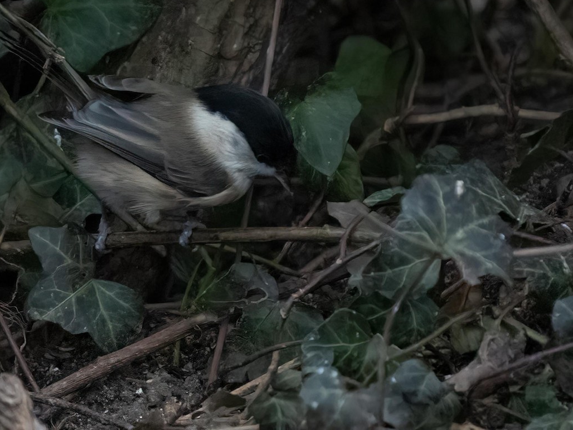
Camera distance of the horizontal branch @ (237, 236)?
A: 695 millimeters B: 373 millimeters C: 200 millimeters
B
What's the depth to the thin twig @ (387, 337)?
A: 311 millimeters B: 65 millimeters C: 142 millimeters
A
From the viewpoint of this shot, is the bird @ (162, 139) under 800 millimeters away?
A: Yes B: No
A
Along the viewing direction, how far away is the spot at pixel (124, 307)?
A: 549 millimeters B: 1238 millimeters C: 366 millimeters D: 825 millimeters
C
